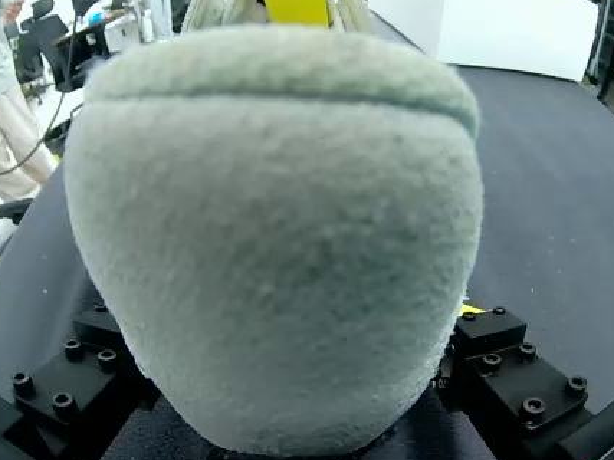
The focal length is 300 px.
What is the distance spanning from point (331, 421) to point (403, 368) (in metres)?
0.020

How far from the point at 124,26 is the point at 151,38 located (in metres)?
0.428

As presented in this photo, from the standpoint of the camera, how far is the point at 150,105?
3.6cm

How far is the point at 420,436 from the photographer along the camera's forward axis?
92 millimetres

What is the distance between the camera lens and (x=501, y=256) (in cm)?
13.9

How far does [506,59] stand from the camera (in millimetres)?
291

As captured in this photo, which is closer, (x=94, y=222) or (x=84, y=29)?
(x=94, y=222)

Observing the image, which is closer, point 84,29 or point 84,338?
point 84,338

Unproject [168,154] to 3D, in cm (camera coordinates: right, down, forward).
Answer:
(-1.8, -0.9, 3.5)

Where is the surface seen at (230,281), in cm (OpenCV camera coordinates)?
(-1.0, 0.7, 4.0)

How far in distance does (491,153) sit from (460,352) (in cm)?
18.0

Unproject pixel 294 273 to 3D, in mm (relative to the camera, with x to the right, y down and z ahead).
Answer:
(-2, 6, 40)

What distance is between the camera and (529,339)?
108mm

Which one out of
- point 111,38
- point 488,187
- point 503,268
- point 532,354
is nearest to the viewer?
point 532,354

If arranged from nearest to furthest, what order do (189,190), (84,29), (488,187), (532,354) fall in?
1. (189,190)
2. (532,354)
3. (488,187)
4. (84,29)

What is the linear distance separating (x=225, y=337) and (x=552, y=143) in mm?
296

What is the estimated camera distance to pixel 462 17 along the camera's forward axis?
0.833 feet

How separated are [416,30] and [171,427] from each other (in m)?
0.472

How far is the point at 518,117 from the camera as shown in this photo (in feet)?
0.746

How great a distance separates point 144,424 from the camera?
9.5 centimetres

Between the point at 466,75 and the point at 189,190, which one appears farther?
the point at 466,75

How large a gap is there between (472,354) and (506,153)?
0.189m

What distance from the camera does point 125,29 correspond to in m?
1.699
